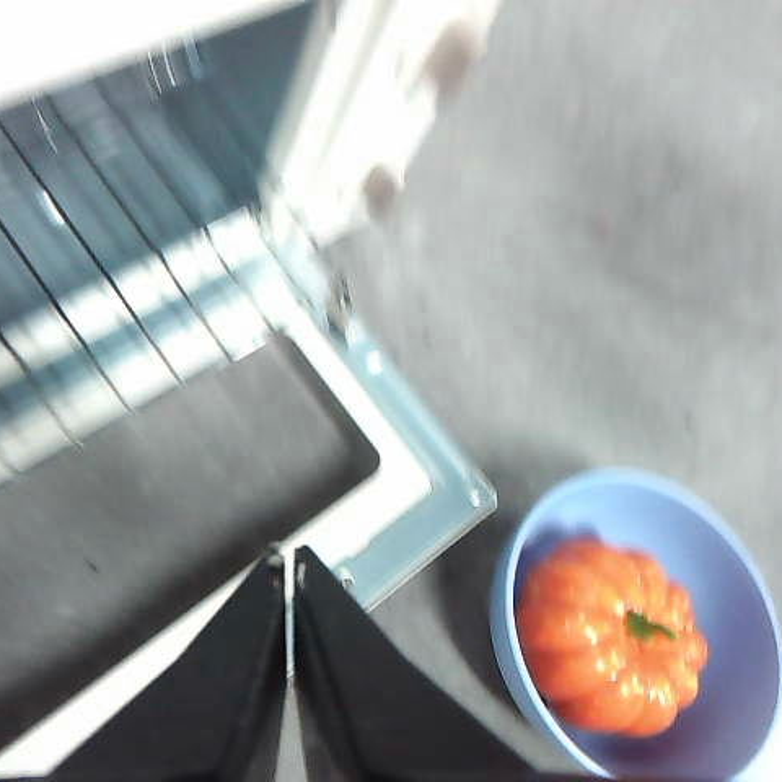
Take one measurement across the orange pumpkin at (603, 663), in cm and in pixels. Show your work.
Physical span ≈ 8.0 cm
Edges: (584, 726), (637, 552)
Apparent span = √((637 - 584)² + (726 - 552)²) = 182 px
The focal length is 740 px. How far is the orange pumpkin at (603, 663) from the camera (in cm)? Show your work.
Distance = focal length × physical span / apparent span = 740 × 8.0 / 182 = 32.5 cm
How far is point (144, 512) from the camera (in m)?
0.34
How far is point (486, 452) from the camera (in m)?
0.41
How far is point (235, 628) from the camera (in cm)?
9.3
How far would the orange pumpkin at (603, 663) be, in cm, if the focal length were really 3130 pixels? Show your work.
Distance = focal length × physical span / apparent span = 3130 × 8.0 / 182 = 137.6 cm
